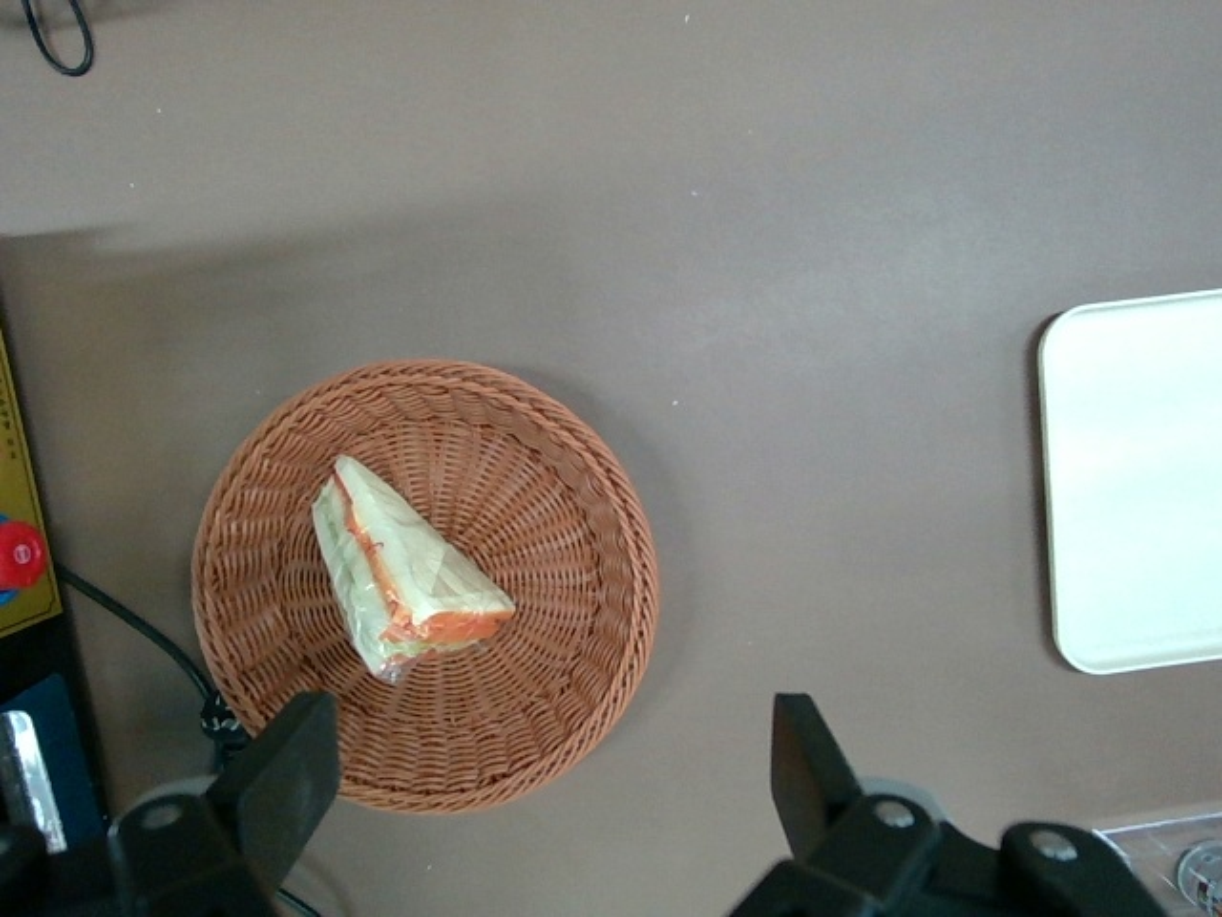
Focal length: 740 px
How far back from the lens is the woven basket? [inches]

I'd estimate 19.9 in.

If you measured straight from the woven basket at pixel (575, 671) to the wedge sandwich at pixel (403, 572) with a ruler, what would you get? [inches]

About 6.2 in, straight-line.

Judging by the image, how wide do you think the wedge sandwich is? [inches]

2.9 in

